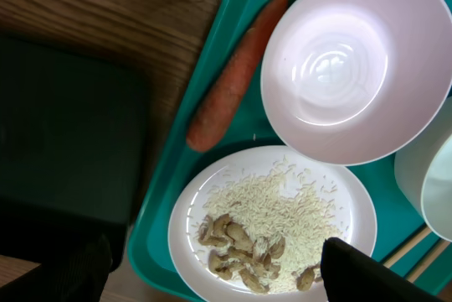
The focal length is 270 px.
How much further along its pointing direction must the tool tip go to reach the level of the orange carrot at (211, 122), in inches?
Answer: 4.7 in.
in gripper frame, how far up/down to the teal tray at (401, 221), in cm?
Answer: Down by 10.2 cm.
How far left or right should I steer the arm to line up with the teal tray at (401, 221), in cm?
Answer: Right by 17.7 cm.
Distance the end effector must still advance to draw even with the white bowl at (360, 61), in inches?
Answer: 5.8 in.
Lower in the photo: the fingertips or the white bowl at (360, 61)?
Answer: The fingertips.
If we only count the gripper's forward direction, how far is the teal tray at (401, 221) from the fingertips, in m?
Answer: 0.132 m.
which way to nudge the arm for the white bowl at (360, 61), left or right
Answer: Right.
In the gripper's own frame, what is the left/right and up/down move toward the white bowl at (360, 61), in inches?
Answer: Right by 4.4 in and up by 1.7 in.
